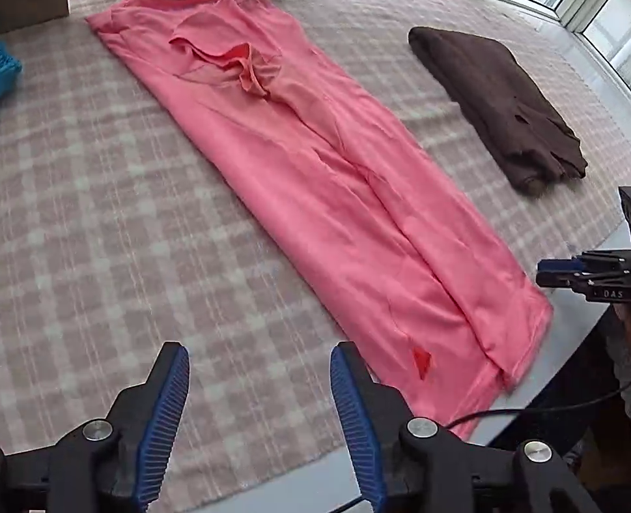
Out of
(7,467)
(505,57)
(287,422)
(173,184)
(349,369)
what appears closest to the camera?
(7,467)

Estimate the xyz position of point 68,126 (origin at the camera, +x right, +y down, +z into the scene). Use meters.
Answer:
(-0.226, -0.122, 0.304)

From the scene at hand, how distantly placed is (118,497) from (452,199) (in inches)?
15.64

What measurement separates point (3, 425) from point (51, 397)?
0.146ft

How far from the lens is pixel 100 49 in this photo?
1.170 ft

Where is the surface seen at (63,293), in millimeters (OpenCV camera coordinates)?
(-181, 28, 247)

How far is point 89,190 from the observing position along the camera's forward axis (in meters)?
0.29

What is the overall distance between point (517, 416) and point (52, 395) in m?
0.41

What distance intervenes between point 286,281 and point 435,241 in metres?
0.15

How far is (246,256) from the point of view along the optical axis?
0.31m

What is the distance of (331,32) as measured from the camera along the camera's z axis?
50.3cm

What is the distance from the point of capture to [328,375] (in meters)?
0.29

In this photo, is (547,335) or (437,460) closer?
(437,460)

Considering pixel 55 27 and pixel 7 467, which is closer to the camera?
pixel 7 467

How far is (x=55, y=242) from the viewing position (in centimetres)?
25.9

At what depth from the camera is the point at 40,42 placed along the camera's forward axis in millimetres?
333

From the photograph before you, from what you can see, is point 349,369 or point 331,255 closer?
point 349,369

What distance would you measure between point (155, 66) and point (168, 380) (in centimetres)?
36.6

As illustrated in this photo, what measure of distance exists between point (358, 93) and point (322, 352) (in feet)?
0.99

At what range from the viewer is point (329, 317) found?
0.32 m

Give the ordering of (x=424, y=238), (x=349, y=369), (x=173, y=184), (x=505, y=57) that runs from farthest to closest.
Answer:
1. (x=505, y=57)
2. (x=424, y=238)
3. (x=173, y=184)
4. (x=349, y=369)

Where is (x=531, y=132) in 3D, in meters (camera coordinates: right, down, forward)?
(0.328, -0.178, 0.514)

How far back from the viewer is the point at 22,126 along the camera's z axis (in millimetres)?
286
